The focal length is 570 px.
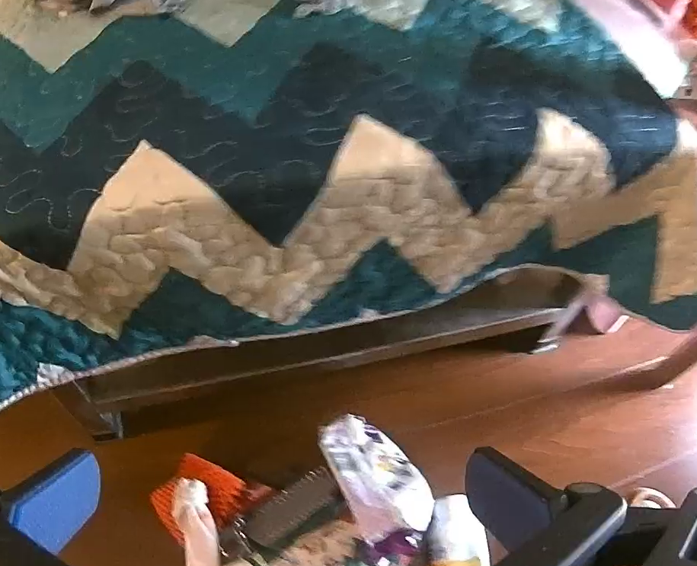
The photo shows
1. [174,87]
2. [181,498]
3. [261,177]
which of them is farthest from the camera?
[181,498]

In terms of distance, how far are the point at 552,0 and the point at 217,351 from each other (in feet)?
1.674

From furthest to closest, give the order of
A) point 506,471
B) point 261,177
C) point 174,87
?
1. point 174,87
2. point 261,177
3. point 506,471

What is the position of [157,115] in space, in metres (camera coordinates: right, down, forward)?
(-0.130, -0.118, 0.370)

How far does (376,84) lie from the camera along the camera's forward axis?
40.5cm

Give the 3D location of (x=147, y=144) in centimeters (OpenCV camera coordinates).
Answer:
(-13.0, -9.3, 35.2)

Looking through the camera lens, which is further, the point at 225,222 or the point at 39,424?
the point at 39,424

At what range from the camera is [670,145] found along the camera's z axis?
422 mm

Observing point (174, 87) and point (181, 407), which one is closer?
point (174, 87)

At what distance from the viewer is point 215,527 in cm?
53.9

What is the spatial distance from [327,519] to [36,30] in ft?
1.814

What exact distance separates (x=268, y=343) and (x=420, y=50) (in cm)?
31.6

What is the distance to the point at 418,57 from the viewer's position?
0.431m

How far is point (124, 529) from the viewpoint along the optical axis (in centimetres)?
56.5

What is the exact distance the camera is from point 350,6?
0.470 meters

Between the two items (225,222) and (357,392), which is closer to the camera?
(225,222)

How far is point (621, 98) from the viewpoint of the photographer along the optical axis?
43.3 centimetres

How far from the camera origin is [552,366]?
725mm

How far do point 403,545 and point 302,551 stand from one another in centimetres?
9.9

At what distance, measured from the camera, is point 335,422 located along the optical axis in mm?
615

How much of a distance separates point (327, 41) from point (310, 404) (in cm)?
41.5

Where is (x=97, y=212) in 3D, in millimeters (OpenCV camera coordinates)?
(-150, -44, 320)

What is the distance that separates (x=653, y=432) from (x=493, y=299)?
12.50 inches
